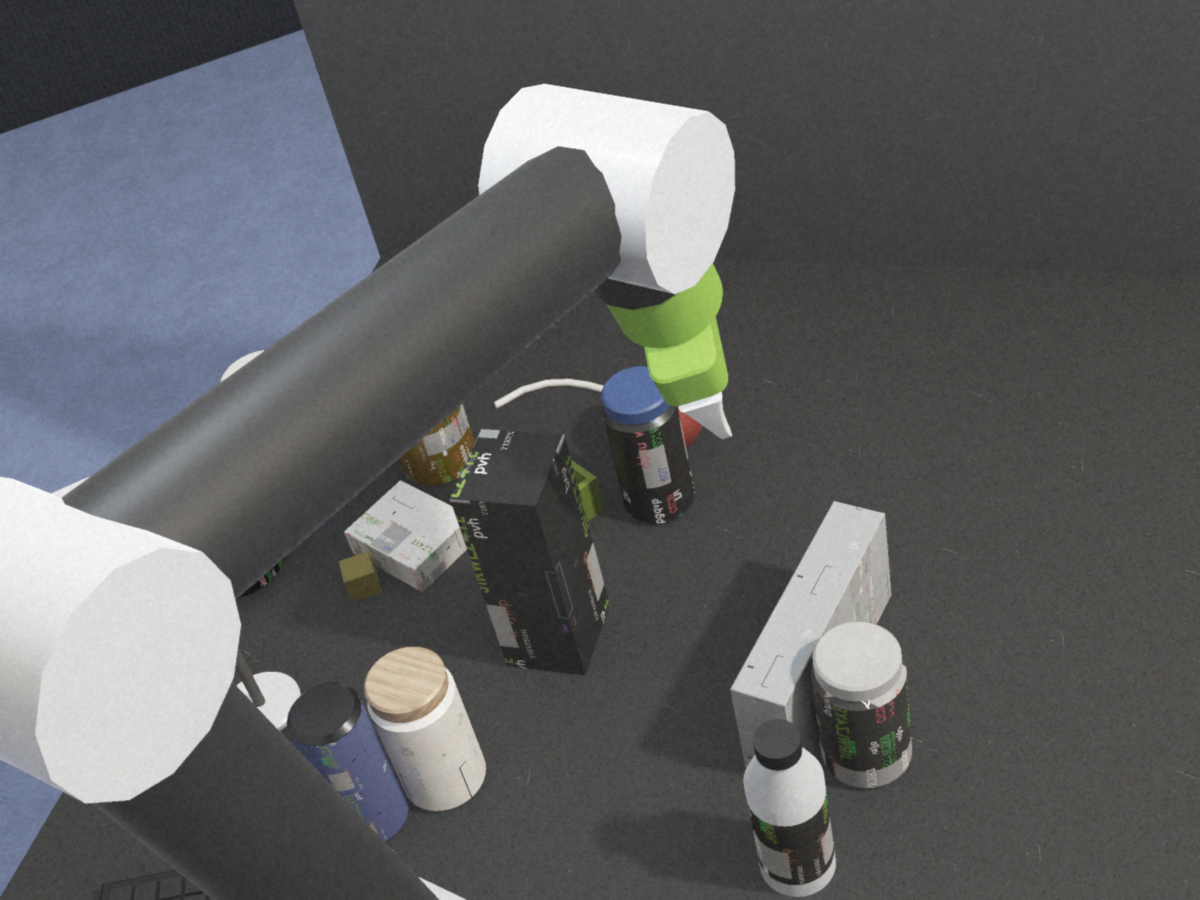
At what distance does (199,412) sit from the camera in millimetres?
700

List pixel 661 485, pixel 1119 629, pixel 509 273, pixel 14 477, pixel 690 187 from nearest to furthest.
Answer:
pixel 509 273 < pixel 690 187 < pixel 1119 629 < pixel 661 485 < pixel 14 477

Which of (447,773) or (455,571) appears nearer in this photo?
(447,773)

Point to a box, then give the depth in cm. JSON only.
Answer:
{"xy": [806, 613], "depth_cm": 113.0}

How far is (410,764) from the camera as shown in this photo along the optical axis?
113.4 cm

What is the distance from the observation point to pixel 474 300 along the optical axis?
2.603 feet

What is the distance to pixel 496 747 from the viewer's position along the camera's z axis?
47.71 inches

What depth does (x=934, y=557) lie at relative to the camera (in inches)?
50.00

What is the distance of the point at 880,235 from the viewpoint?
152.1 centimetres

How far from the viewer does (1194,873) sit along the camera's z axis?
3.410 ft

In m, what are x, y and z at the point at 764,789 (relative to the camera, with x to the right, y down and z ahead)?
(0.104, 0.215, 1.008)

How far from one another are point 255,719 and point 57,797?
57.38 inches

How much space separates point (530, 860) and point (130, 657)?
0.581 m

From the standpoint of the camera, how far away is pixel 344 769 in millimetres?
1099

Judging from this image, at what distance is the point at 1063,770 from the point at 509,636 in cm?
42.0

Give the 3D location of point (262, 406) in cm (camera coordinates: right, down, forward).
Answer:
(-14.9, -1.9, 70.4)

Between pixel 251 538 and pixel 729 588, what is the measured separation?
0.659 m

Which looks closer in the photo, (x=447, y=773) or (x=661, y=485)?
(x=447, y=773)
